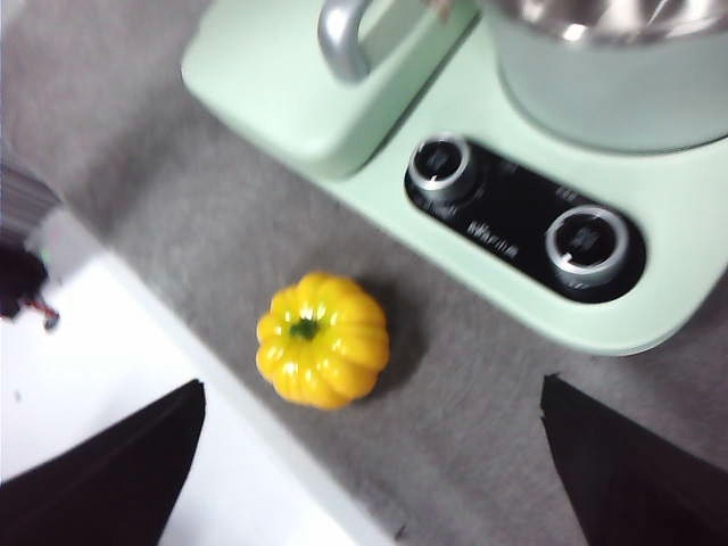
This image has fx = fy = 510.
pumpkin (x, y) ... (321, 339)
